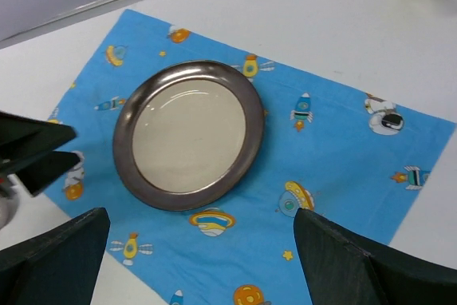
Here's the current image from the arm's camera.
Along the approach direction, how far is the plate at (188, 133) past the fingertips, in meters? 0.253
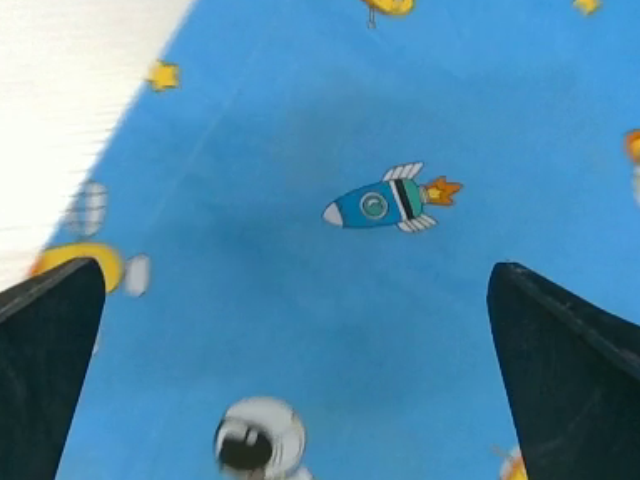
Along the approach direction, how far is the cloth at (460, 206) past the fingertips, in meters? 0.093
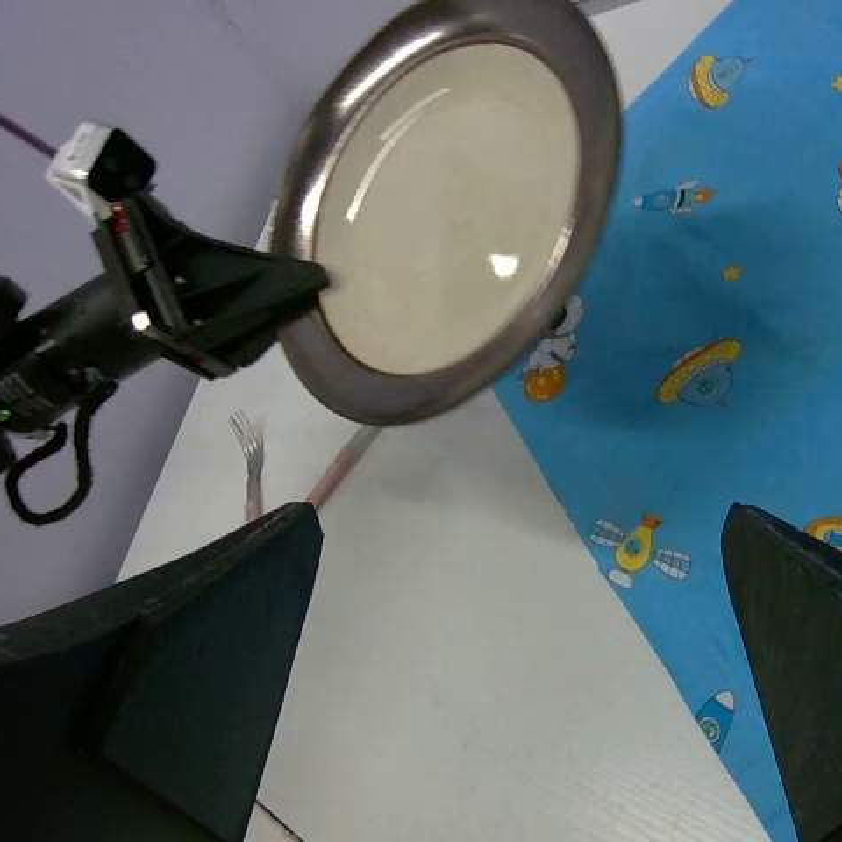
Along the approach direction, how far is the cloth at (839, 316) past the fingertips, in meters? 0.207
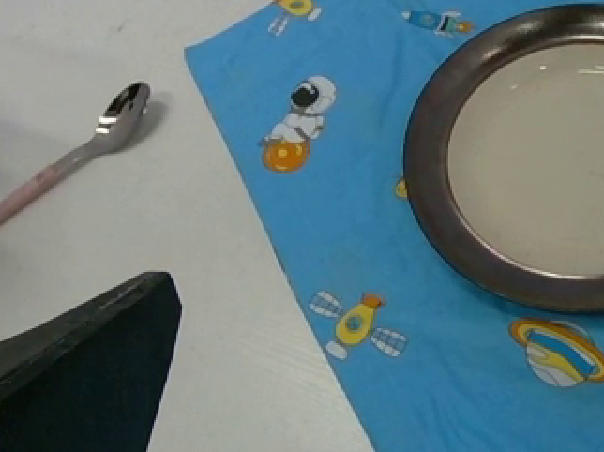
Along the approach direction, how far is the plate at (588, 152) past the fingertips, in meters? 0.243
